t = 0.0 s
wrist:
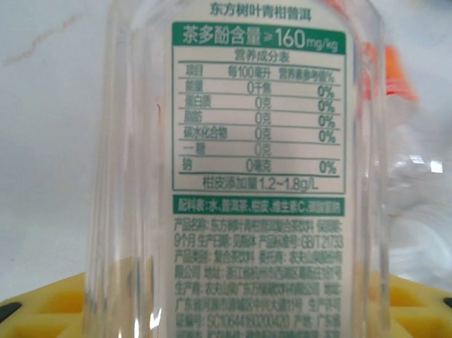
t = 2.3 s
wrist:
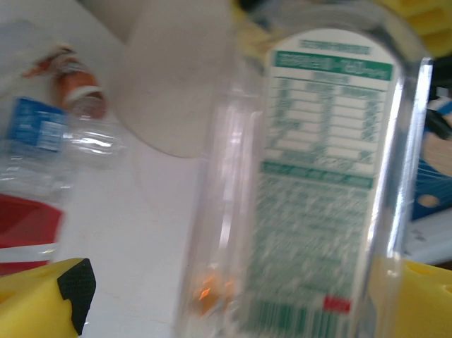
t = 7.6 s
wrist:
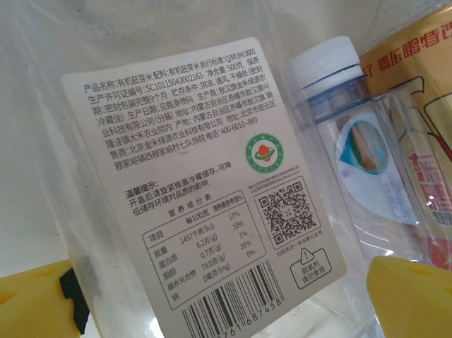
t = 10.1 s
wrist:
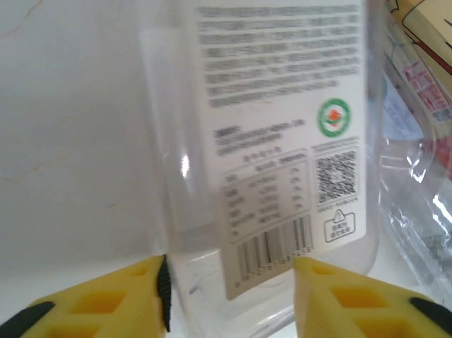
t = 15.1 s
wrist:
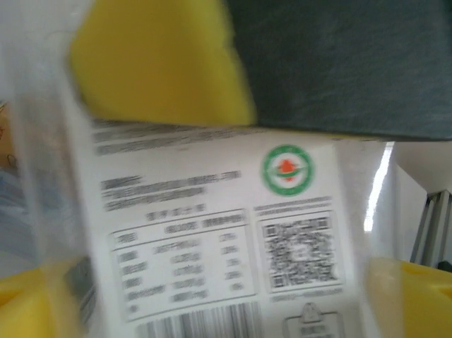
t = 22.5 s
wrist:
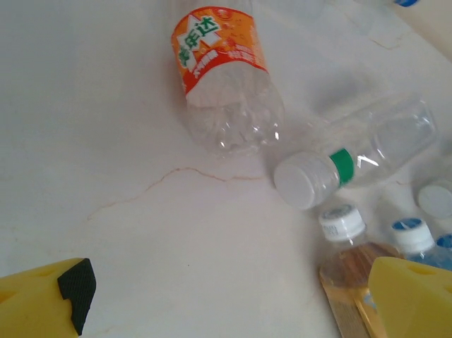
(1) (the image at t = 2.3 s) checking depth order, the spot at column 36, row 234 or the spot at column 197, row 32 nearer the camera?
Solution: The spot at column 36, row 234 is closest.
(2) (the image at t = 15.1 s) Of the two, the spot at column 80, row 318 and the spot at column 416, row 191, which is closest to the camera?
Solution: The spot at column 80, row 318 sits closer.
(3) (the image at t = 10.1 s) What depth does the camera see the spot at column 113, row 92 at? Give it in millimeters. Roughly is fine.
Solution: About 151 mm.
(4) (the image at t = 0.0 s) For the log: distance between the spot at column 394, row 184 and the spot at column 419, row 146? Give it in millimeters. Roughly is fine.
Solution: 45 mm
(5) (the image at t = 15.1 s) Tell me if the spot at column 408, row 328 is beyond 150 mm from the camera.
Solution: Nope.
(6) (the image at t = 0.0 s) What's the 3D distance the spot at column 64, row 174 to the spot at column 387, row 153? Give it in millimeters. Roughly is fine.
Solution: It's about 221 mm.
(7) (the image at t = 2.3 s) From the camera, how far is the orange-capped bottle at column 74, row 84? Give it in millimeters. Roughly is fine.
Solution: I'd estimate 360 mm.
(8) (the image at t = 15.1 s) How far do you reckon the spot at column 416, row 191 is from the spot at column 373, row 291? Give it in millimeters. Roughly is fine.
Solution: Roughly 526 mm in a straight line.
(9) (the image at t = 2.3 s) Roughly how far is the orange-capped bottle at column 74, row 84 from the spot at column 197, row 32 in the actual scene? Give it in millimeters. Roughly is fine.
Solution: About 175 mm.
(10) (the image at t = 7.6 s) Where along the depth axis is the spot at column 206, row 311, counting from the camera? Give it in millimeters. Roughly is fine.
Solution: Roughly 81 mm.
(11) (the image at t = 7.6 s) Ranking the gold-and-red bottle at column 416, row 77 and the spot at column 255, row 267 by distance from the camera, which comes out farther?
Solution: The gold-and-red bottle at column 416, row 77, I'd say.
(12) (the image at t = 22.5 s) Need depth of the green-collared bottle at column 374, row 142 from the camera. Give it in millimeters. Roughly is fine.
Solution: It's 209 mm away.
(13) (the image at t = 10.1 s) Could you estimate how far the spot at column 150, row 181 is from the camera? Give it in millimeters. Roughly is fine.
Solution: It's about 149 mm away.
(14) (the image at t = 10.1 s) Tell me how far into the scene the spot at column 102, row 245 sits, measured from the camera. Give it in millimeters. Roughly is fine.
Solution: Roughly 141 mm.
